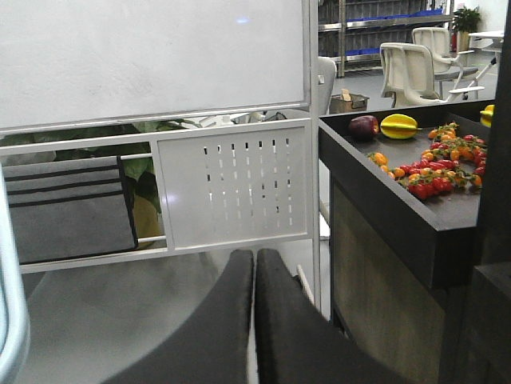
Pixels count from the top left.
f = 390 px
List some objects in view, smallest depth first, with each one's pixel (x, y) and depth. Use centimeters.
- orange cherry tomato: [476, 180]; 83.2 cm
- orange cherry tomato: [398, 172]; 91.0 cm
- orange cherry tomato: [378, 158]; 93.9 cm
- orange cherry tomato: [454, 155]; 96.4 cm
- white board: [61, 62]; 99.7 cm
- white perforated metal panel: [250, 183]; 116.8 cm
- beige office chair: [408, 68]; 212.5 cm

